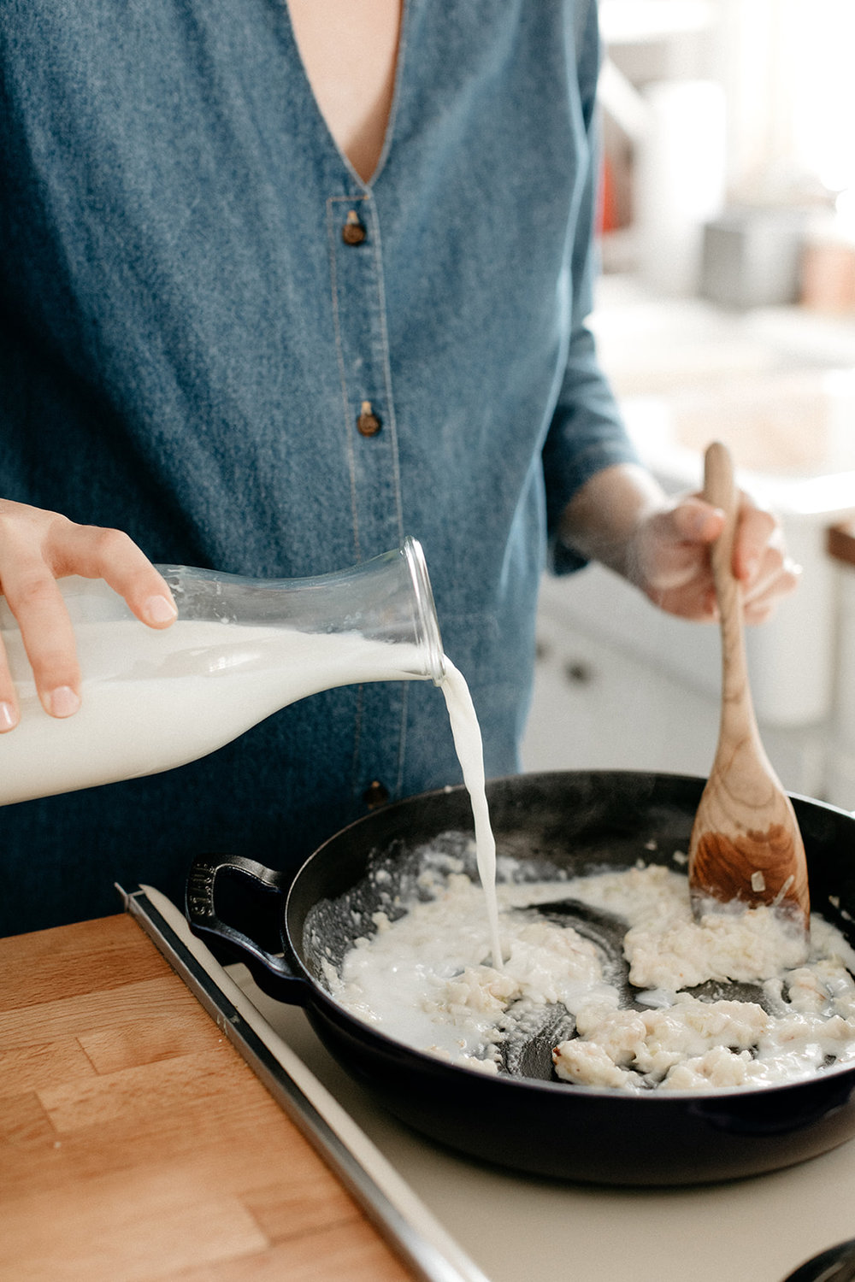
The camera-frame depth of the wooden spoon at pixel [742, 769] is 106.2 centimeters.
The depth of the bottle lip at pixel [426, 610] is 91.5 centimeters.
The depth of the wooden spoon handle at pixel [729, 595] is 112.5 centimeters.
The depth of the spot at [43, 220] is 104.1 centimeters.
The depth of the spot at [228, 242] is 107.1 centimeters.
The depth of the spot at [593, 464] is 129.8 centimeters.
